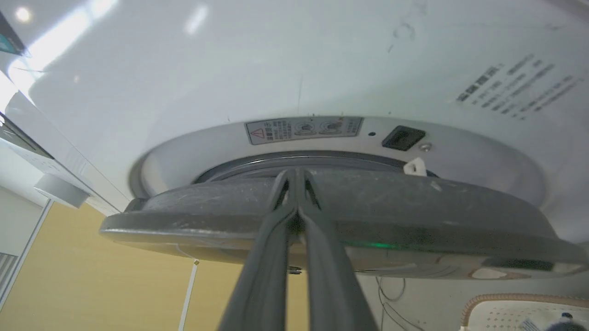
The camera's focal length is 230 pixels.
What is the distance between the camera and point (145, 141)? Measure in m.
Around 0.151m.
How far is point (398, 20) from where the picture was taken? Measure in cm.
I'd say 7.6cm.
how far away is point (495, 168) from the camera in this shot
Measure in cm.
18.1cm or so.
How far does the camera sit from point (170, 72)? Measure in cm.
Approximately 10.0cm.
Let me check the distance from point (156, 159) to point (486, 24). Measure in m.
Around 0.230m.
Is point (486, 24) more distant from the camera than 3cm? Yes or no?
yes
